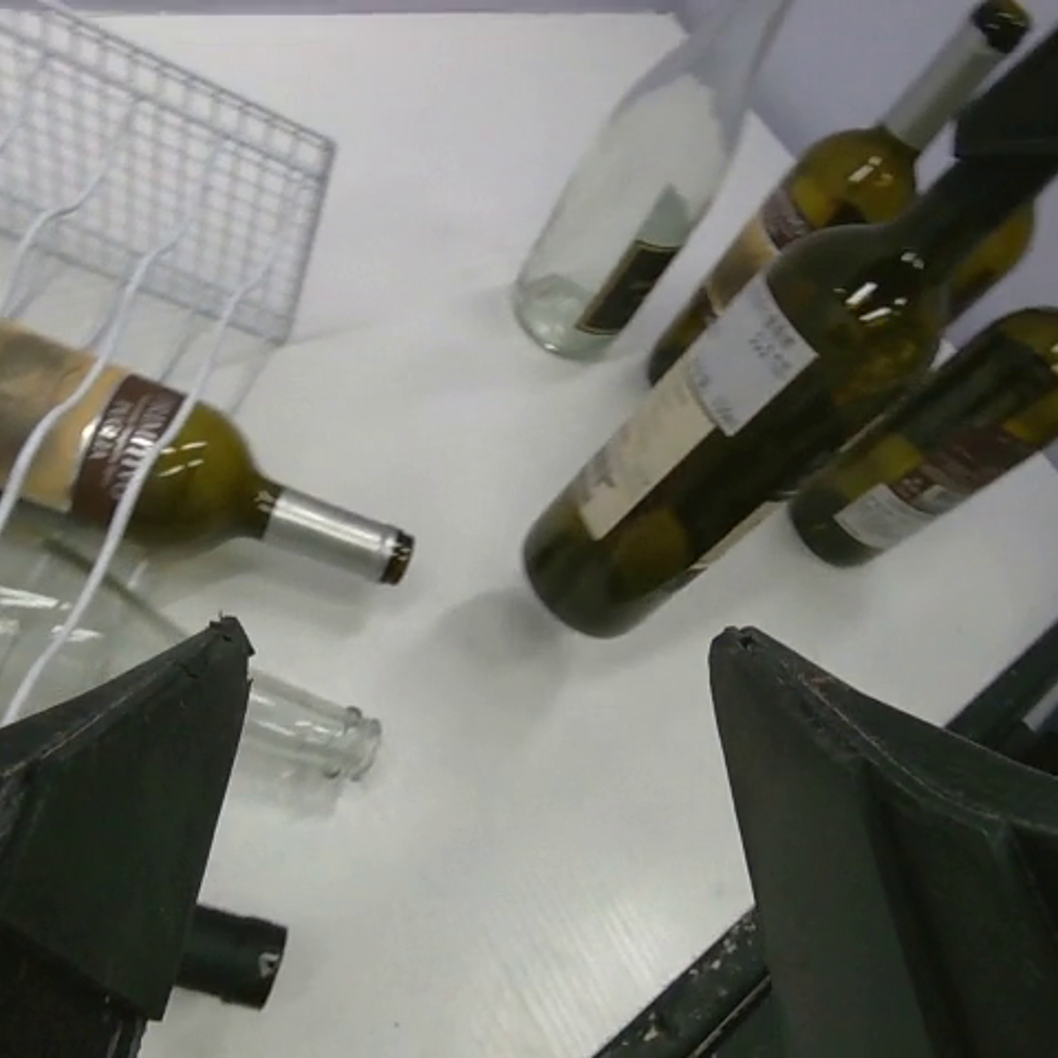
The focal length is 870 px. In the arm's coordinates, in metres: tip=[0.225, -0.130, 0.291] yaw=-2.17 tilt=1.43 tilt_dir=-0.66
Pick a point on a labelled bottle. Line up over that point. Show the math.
Labelled bottle: at (649, 177)
Spot straight below the gripper: (265, 893)
Gap right in the picture ≈ 0.134 m
Gap up in the picture ≈ 0.357 m
Picture right, in the arm's axes = (cos(yaw), sin(yaw)) = (cos(-2.17), sin(-2.17)) = (-0.564, -0.826)
Picture up, in the arm's axes = (-sin(yaw), cos(yaw)) = (0.826, -0.564)
Move = gap right × picture right + gap up × picture up = 0.134 × (-0.564, -0.826) + 0.357 × (0.826, -0.564) = (0.219, -0.312) m
Goal = tip + move = (0.225, -0.130) + (0.219, -0.312) = (0.444, -0.442) m
Distance to move = √(0.219² + (-0.312)²) = 0.381 m
Already lined up (within 0.02 m)? 0.381 ≥ 0.02, so no
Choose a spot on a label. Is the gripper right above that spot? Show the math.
Label: at (750, 353)
Spot straight below the gripper: (265, 893)
Gap right in the picture ≈ 0.123 m
Gap up in the picture ≈ 0.163 m
Picture right, in the arm's axes = (cos(yaw), sin(yaw)) = (cos(-2.17), sin(-2.17)) = (-0.564, -0.826)
Picture up, in the arm's axes = (-sin(yaw), cos(yaw)) = (0.826, -0.564)
Move = gap right × picture right + gap up × picture up = 0.123 × (-0.564, -0.826) + 0.163 × (0.826, -0.564) = (0.065, -0.194) m
Goal = tip + move = (0.225, -0.130) + (0.065, -0.194) = (0.290, -0.324) m
Distance to move = √(0.065² + (-0.194)²) = 0.205 m
Lined up (within 0.02 m)? 0.205 ≥ 0.02, so no
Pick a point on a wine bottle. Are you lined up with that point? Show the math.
Wine bottle: at (818, 342)
Spot straight below the gripper: (265, 893)
Gap right in the picture ≈ 0.134 m
Gap up in the picture ≈ 0.153 m
Picture right, in the arm's axes = (cos(yaw), sin(yaw)) = (cos(-2.17), sin(-2.17)) = (-0.564, -0.826)
Picture up, in the arm's axes = (-sin(yaw), cos(yaw)) = (0.826, -0.564)
Move = gap right × picture right + gap up × picture up = 0.134 × (-0.564, -0.826) + 0.153 × (0.826, -0.564) = (0.051, -0.197) m
Goal = tip + move = (0.225, -0.130) + (0.051, -0.197) = (0.276, -0.327) m
Distance to move = √(0.051² + (-0.197)²) = 0.203 m
Lined up (within 0.02 m)? 0.203 ≥ 0.02, so no
